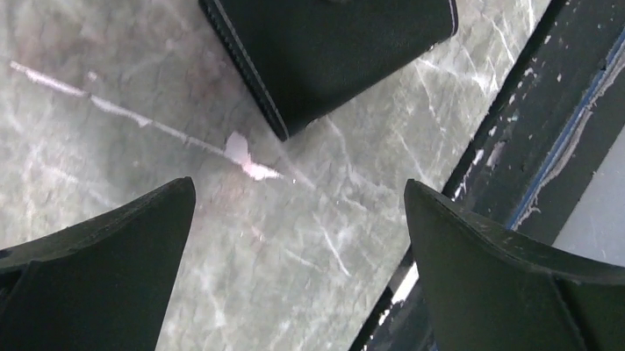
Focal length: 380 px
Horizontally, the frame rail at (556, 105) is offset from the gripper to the right.
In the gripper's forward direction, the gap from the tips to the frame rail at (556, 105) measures 9.8 cm.
